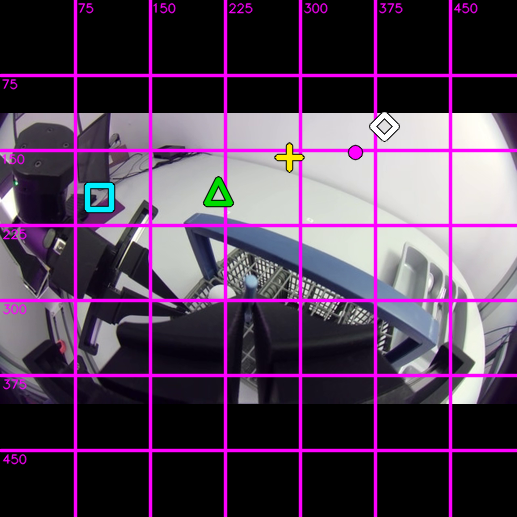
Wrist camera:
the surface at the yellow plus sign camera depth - 68.2 centimetres
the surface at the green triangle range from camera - 60.5 centimetres
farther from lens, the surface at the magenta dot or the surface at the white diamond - the surface at the magenta dot
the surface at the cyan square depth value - 68.7 centimetres
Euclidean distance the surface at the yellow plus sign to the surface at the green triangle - 33.2 centimetres
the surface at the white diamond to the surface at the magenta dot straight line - 16.0 centimetres
